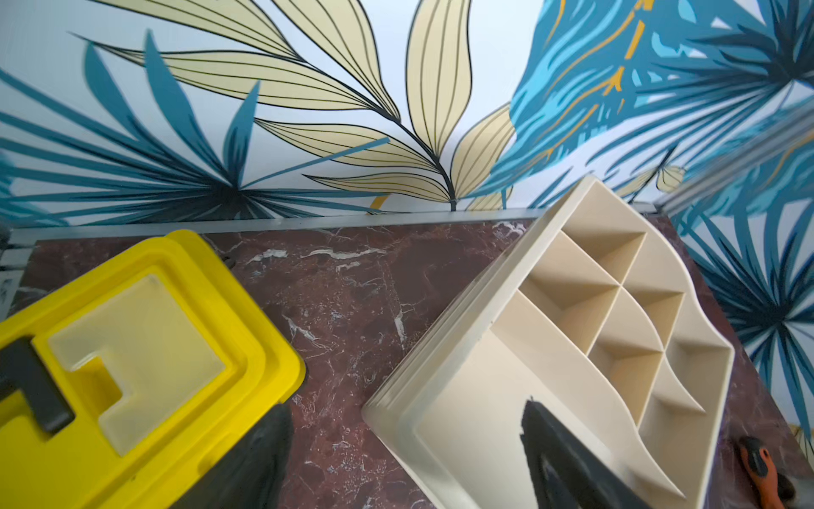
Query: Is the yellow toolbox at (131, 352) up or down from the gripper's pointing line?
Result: Down.
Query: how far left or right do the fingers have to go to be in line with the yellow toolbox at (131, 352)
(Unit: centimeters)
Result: Left 19.1 centimeters.
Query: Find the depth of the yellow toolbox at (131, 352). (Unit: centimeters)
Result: 19.7 centimeters.
